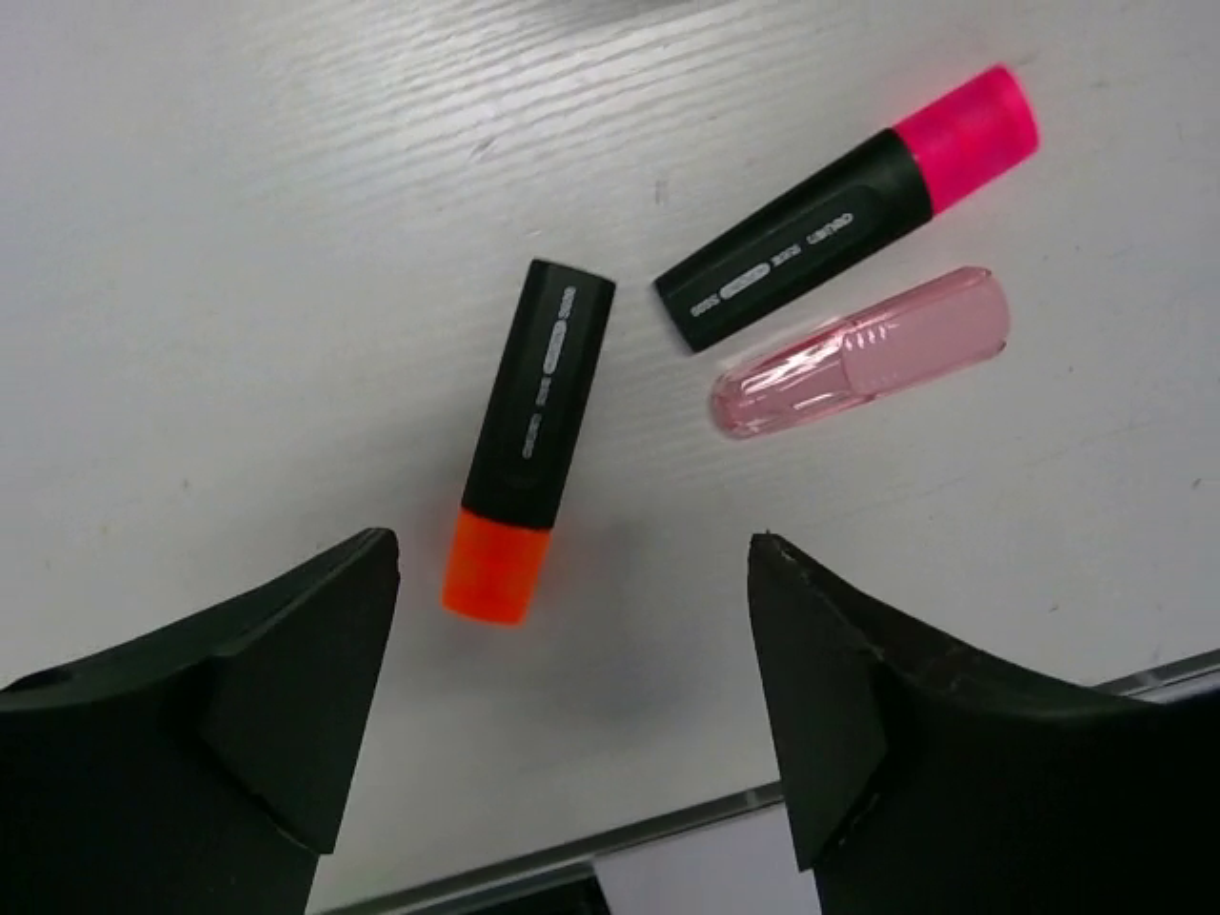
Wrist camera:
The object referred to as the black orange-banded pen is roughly 10 cm long.
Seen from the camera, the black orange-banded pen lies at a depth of 20 cm.
